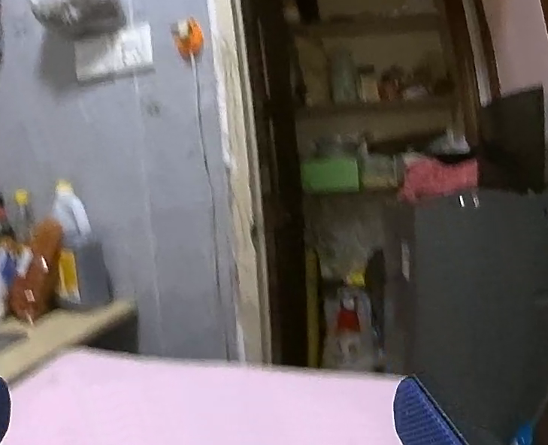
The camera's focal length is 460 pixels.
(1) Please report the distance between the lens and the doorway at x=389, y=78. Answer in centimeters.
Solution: 200.6
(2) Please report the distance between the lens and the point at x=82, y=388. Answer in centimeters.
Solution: 48.3
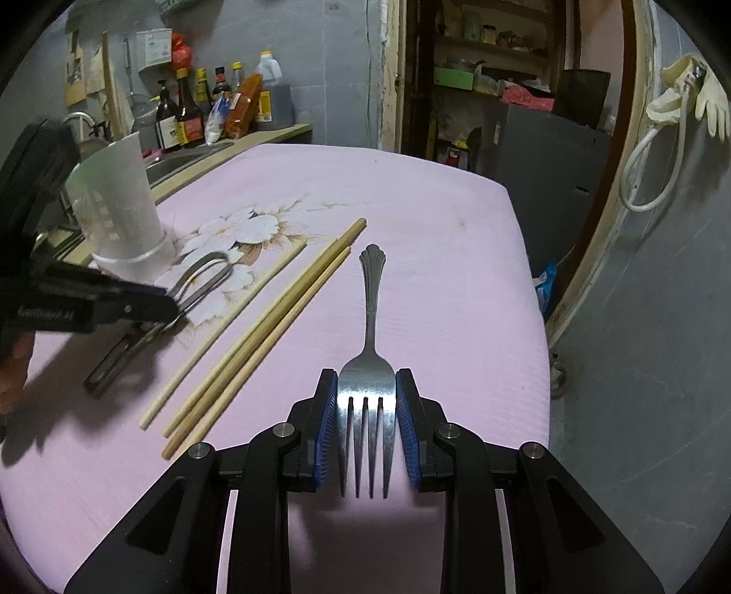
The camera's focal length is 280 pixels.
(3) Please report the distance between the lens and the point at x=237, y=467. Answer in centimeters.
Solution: 6.5
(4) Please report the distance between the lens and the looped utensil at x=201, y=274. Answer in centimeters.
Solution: 20.0
